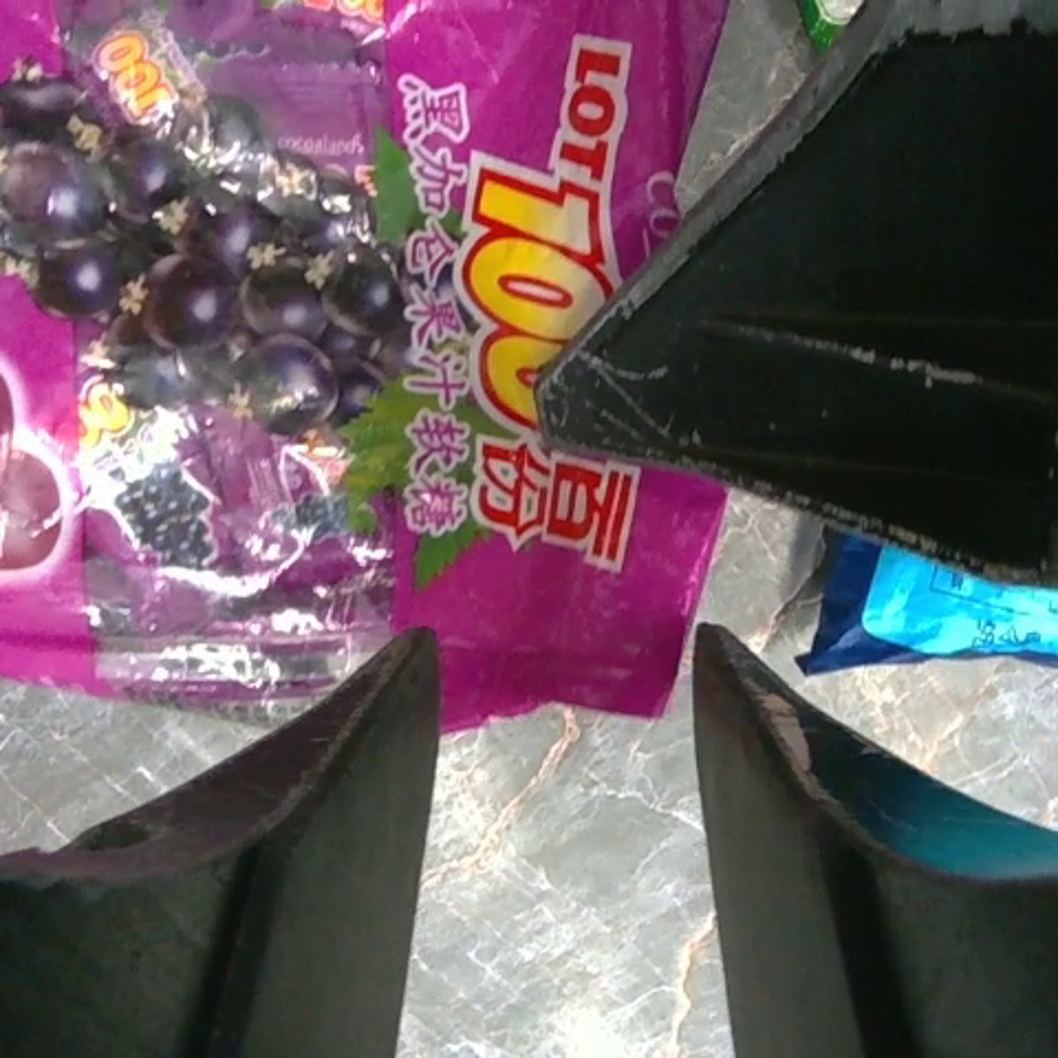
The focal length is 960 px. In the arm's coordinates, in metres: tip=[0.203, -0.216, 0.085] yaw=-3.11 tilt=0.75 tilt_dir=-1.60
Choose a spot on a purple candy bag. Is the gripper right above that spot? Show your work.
Purple candy bag: at (102, 276)
Where the gripper would land: (560, 639)
Error right in the image: about -0.071 m
Error up in the image: about 0.059 m
Image right, in the arm's axes = (cos(yaw), sin(yaw)) = (cos(-3.11), sin(-3.11)) = (-1.000, -0.032)
Image up, in the arm's axes = (-sin(yaw), cos(yaw)) = (0.032, -1.000)
Move = error right * image right + error up * image up = -0.071 * (-1.000, -0.032) + 0.059 * (0.032, -1.000) = (0.073, -0.057) m
Goal = tip + move = (0.203, -0.216) + (0.073, -0.057) = (0.276, -0.273) m
Length of the move = sqrt(0.073^2 + (-0.057)^2) = 0.093 m
Lined up (within 0.02 m)? 0.093 >= 0.02, so no
